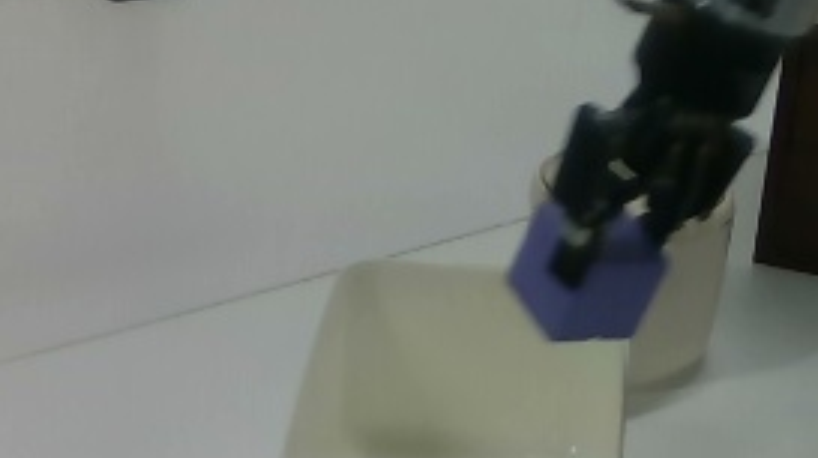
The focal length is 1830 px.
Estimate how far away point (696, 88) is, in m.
0.96
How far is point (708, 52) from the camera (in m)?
0.95
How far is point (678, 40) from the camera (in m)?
0.95
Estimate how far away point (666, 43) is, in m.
0.96
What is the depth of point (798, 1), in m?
0.94
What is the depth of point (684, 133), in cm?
99.5
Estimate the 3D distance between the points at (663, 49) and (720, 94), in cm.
3.8
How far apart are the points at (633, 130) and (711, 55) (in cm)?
5.8
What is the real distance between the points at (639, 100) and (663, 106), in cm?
1.3
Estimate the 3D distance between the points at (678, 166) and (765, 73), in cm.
7.8
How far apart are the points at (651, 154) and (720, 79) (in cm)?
5.9
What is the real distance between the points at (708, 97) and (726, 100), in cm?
1.0
